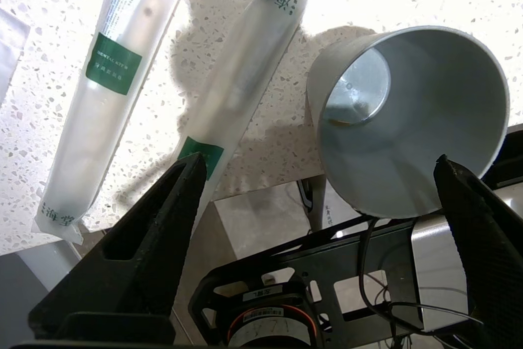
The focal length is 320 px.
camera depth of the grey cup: 20.0cm
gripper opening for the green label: 2.8cm
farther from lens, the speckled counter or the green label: The speckled counter
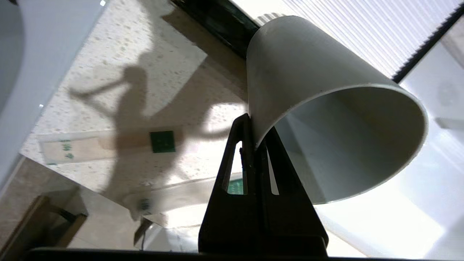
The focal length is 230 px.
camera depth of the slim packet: 29.3cm
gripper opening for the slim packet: 3.5cm
